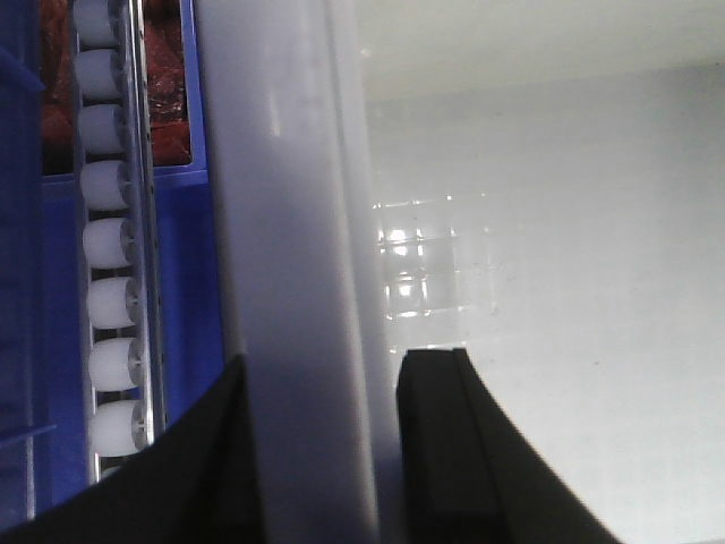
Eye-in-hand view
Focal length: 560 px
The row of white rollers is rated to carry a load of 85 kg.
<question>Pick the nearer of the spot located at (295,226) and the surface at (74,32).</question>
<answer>the spot located at (295,226)</answer>
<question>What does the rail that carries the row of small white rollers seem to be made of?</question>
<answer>Shiny metal</answer>
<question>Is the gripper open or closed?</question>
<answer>The black fingers are apart, so it is at least partly open.</answer>
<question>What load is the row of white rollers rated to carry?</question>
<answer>85 kg</answer>
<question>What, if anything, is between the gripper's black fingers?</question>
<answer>A long, blurry greyish-purple object</answer>
